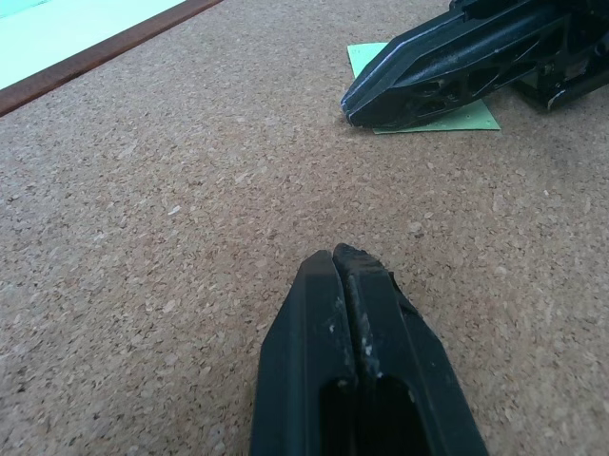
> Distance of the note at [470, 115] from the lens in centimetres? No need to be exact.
15 centimetres
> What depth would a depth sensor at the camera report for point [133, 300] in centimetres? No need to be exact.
10 centimetres
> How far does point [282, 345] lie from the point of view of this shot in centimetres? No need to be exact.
6 centimetres
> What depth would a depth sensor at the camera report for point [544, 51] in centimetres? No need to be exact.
13 centimetres
